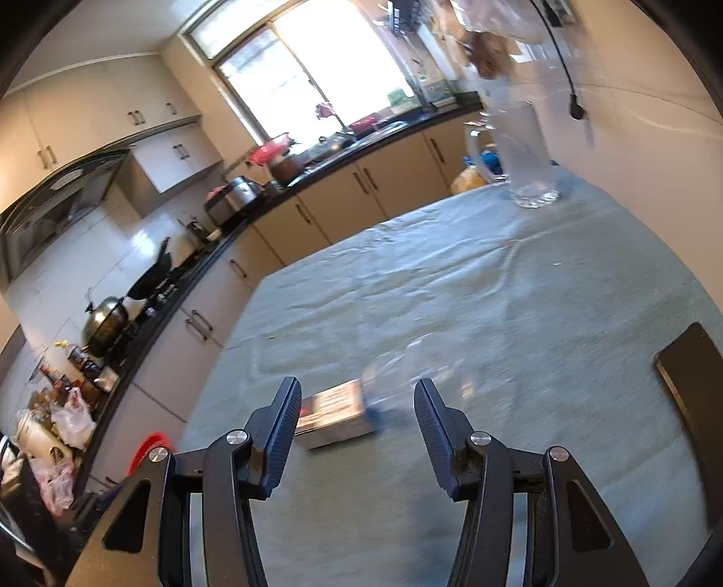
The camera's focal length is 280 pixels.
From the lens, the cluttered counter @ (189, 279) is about 107.7 cm away.
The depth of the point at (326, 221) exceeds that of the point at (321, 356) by 114.4 cm.
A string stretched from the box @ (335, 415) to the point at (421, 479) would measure 8.6 cm.
